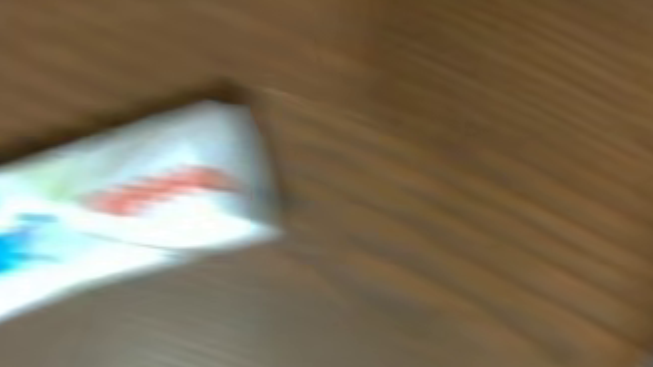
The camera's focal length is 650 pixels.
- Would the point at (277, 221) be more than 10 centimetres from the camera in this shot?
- Yes
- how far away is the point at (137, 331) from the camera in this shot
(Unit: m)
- Depth: 0.26 metres.
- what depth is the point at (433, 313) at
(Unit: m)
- Its depth is about 0.27 metres.
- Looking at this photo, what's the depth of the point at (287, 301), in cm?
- 26 centimetres or so.
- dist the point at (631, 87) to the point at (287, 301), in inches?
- 7 inches
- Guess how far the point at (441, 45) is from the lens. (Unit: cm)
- Roughly 26 centimetres from the viewpoint.
